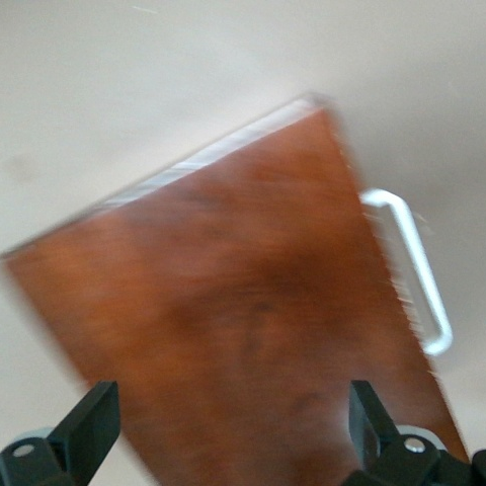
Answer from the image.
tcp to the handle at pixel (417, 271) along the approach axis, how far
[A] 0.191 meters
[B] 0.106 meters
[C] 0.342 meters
[C]

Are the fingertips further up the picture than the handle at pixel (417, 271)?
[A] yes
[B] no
[B]

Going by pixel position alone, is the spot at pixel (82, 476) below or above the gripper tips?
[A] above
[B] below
[B]

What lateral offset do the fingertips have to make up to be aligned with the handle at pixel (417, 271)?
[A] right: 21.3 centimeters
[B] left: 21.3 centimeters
[A]

